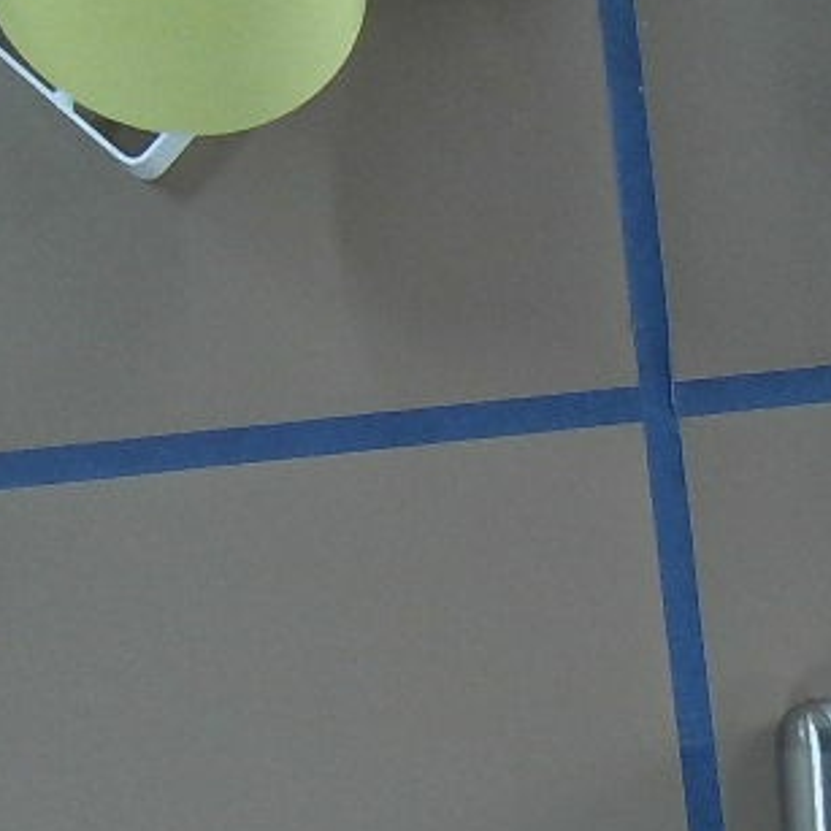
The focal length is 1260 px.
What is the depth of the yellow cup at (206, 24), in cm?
23.4
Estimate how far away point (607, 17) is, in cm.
33.5
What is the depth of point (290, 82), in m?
0.245
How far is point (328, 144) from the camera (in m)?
0.331
